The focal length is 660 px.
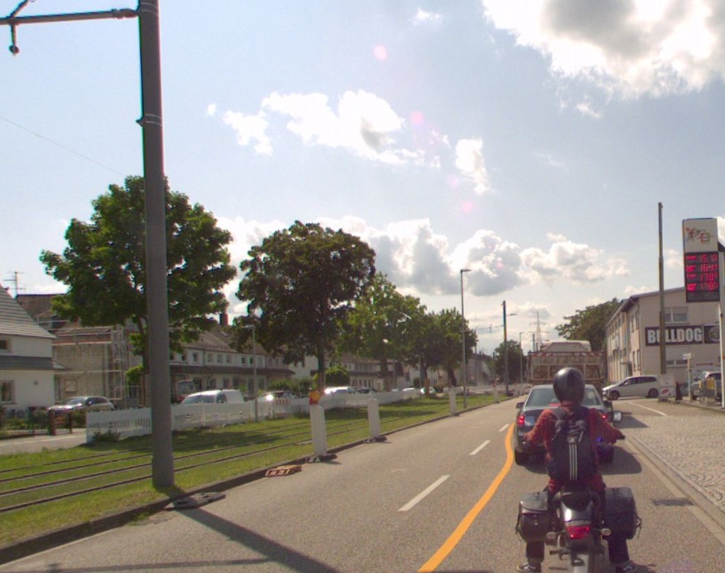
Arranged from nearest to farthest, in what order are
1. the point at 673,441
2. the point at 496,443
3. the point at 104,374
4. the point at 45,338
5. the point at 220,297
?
the point at 673,441 < the point at 496,443 < the point at 220,297 < the point at 45,338 < the point at 104,374

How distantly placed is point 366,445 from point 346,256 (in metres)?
24.9

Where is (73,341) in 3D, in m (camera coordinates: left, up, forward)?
(19.79, -4.38, 56.36)

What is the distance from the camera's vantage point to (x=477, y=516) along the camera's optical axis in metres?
7.27

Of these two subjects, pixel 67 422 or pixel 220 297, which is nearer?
pixel 220 297

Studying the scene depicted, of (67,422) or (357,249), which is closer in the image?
(67,422)

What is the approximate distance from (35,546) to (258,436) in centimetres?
1671

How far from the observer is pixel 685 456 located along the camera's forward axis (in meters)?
11.0

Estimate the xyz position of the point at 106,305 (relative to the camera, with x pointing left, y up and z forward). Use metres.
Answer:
(8.29, -0.86, 26.56)

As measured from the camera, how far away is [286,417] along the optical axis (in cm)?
3679

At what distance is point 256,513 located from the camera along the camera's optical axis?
8884mm

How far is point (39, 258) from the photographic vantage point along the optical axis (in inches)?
1102

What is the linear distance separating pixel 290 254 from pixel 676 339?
27166mm

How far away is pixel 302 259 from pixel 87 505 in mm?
32544

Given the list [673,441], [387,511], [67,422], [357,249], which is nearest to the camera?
[387,511]

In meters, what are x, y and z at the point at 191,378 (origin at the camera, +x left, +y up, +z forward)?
(14.21, -8.34, 65.56)

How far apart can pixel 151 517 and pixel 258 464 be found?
4671mm

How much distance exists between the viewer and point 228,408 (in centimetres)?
3197

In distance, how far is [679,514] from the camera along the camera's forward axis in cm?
648

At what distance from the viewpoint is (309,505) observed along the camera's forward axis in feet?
29.9

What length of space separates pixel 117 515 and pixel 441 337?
67048 mm

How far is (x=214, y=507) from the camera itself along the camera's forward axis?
9.91 metres
